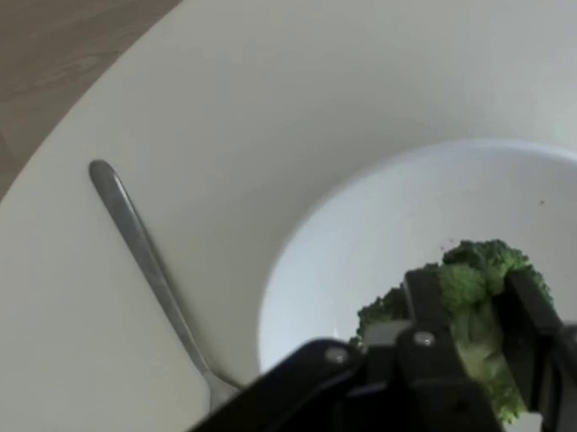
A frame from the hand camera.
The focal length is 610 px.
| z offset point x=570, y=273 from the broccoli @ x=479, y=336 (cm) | 8.4 |
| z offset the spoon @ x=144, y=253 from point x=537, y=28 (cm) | 8.7 |
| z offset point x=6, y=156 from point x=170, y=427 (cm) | 96.1 |
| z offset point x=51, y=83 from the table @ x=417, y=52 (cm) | 97.7 |
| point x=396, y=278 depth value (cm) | 27.4 |
